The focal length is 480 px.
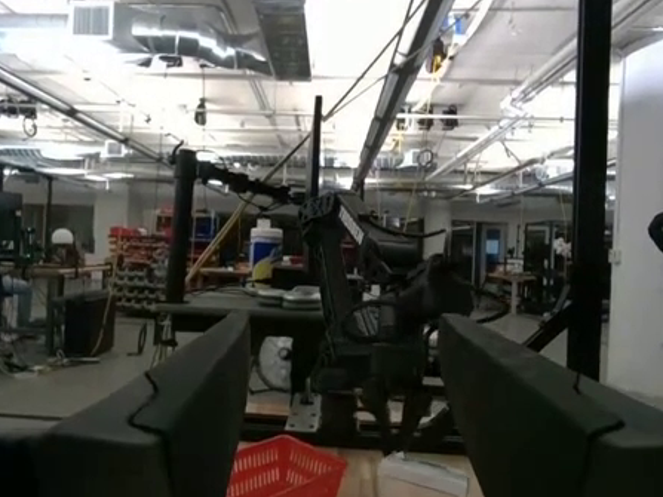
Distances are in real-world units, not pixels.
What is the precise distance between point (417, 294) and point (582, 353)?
34.6 centimetres

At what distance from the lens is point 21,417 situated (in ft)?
7.948

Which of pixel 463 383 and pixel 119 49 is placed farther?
pixel 119 49

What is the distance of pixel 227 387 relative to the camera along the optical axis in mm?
82

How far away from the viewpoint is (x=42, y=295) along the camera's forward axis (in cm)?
362.7

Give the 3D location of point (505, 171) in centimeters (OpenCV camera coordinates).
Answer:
(164.2, -73.4, 466.9)

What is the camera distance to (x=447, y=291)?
1.737 ft

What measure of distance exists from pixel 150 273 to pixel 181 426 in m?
4.152

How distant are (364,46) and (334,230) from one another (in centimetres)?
304.0

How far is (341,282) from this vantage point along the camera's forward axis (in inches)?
27.89

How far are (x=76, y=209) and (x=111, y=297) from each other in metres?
1.493

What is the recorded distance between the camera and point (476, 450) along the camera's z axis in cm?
9.0

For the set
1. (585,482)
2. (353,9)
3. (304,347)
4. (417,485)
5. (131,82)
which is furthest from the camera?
(131,82)

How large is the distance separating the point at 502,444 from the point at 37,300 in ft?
13.932

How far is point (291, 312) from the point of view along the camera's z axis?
1.179 meters

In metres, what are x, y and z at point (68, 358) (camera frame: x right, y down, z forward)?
(-1.937, 0.810, 3.405)

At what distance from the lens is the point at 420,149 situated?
4668mm

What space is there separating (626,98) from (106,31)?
3.359 metres

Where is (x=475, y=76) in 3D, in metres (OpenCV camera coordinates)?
(1.093, -1.315, 3.735)

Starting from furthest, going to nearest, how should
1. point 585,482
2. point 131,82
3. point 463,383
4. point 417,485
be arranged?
point 131,82, point 417,485, point 463,383, point 585,482

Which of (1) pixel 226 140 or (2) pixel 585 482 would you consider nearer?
(2) pixel 585 482

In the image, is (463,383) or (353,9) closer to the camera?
(463,383)

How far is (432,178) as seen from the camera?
4719mm
